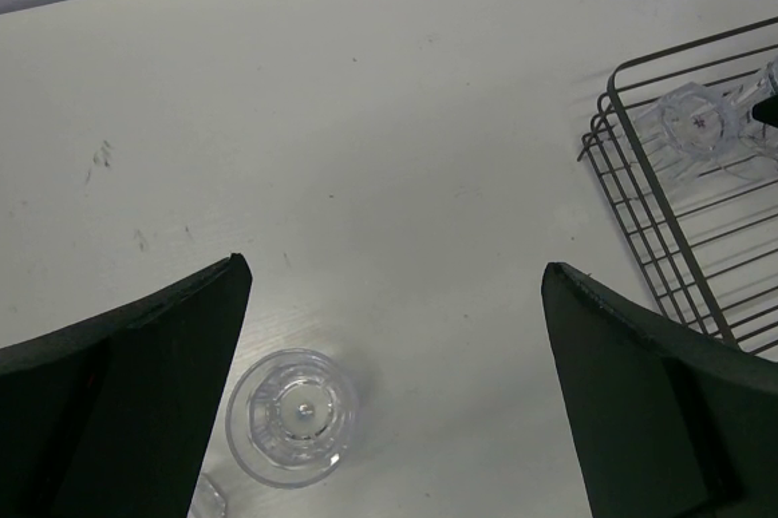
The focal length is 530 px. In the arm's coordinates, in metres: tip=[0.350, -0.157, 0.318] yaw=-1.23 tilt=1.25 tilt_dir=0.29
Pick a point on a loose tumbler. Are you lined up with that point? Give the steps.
Loose tumbler: pixel (291, 415)
Spot straight below the gripper: (359, 360)
Error right in the image ≈ -0.053 m
Error up in the image ≈ -0.044 m
Image right, in the arm's axes = (cos(yaw), sin(yaw)) = (cos(-1.23), sin(-1.23)) = (0.334, -0.942)
Image up, in the arm's axes = (-sin(yaw), cos(yaw)) = (0.942, 0.334)
Move = error right · image right + error up · image up = -0.053 · (0.334, -0.942) + (-0.044) · (0.942, 0.334) = (-0.059, 0.035) m
New position = tip + move = (0.350, -0.157) + (-0.059, 0.035) = (0.291, -0.122) m
Length of the move = √((-0.059)² + 0.035²) = 0.069 m
Lined up (within 0.02 m)? 0.069 ≥ 0.02, so no
